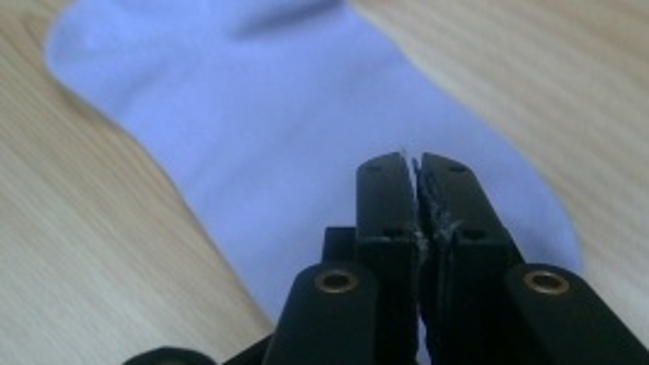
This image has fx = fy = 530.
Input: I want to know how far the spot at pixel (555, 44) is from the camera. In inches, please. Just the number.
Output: 6.6
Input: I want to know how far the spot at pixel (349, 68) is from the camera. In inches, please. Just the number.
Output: 6.7
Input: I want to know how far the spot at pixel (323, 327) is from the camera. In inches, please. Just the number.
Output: 2.5
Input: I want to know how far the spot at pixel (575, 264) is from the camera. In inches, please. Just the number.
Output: 5.5
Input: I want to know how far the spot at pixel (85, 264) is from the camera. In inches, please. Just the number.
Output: 6.2
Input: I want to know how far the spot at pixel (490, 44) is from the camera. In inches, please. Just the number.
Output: 6.7
